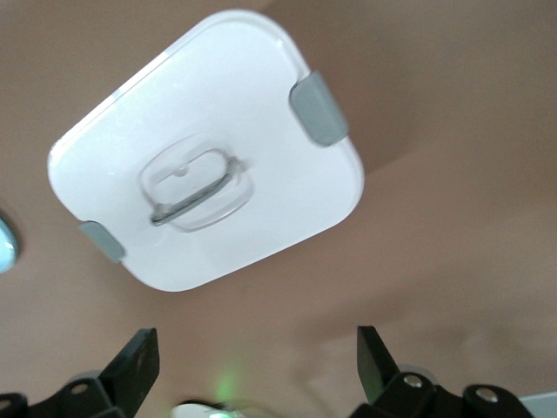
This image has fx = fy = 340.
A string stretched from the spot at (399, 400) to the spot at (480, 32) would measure 17 inches.
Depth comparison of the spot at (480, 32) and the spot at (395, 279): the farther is the spot at (395, 279).
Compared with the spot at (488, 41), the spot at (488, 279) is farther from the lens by 7 inches.
